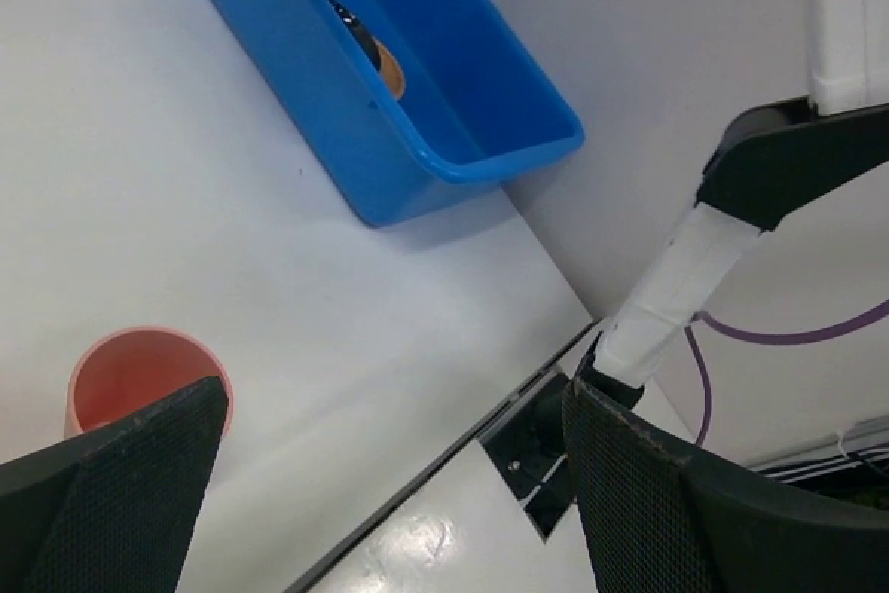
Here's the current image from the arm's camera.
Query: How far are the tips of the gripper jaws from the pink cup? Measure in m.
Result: 0.264
